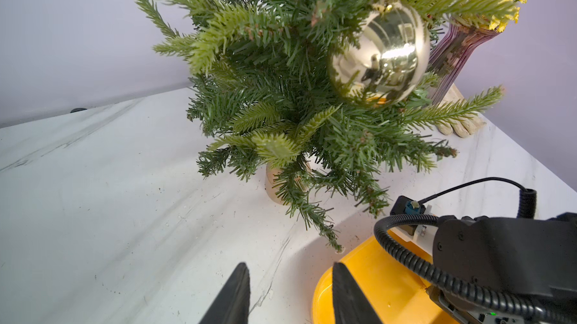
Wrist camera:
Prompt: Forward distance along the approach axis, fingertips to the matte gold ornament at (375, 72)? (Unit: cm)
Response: 6.3 cm

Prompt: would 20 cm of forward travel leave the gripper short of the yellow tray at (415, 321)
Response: Nope

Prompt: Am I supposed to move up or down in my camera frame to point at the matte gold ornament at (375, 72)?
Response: Up

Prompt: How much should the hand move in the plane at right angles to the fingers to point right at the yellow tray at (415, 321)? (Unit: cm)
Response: 17.5 cm to the right, 25.7 cm down

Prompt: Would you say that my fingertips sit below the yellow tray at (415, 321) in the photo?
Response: Nope

